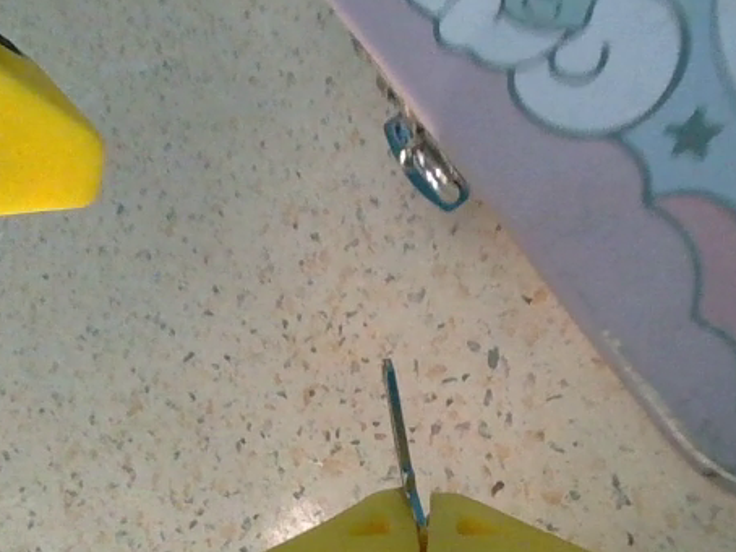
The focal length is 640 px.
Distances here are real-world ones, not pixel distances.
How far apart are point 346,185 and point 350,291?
0.110ft

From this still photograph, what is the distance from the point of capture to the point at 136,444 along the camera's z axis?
19.6 centimetres

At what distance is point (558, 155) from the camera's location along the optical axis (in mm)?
74

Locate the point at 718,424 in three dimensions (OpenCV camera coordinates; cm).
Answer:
(3.3, 1.4, 5.6)

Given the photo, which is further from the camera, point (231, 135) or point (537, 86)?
point (231, 135)

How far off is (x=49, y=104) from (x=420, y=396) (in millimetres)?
102

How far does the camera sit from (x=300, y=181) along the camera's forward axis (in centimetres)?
19.9

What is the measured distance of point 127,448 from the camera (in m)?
0.197

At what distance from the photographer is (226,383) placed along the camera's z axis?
186mm

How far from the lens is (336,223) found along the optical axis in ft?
0.611

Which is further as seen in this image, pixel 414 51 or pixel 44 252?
pixel 44 252

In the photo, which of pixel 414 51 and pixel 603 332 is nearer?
pixel 603 332

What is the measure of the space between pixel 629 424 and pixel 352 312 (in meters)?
0.077

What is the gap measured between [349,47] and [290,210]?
5.8 centimetres

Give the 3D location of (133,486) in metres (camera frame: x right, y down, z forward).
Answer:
(-0.069, 0.062, 0.191)

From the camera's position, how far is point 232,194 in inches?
8.35

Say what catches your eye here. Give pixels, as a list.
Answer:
- key (401,440)
- padlock (428,164)

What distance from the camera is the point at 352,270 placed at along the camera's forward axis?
6.99 inches
